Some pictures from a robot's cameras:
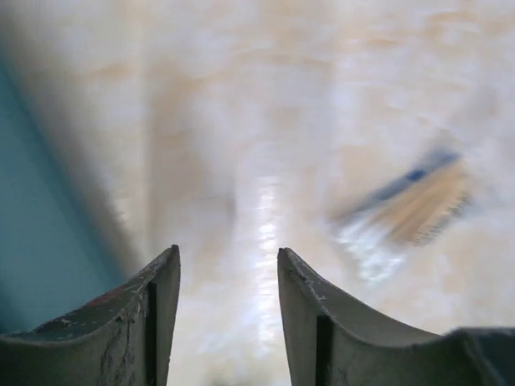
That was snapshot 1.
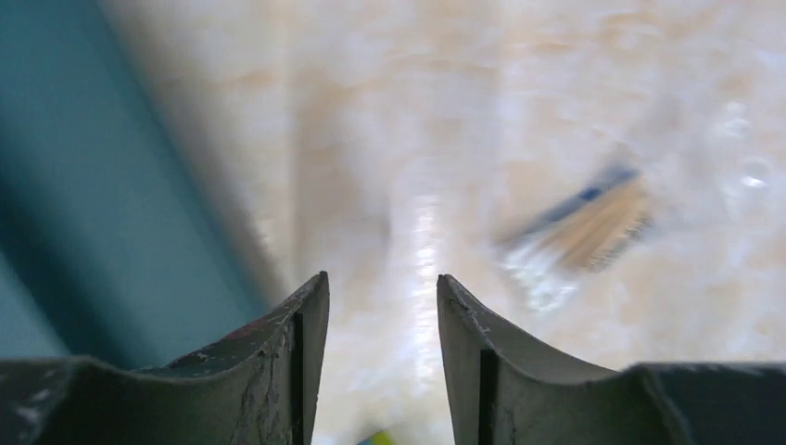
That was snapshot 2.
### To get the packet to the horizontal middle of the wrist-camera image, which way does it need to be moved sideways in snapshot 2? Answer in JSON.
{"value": "left"}

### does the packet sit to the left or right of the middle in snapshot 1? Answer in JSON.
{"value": "right"}

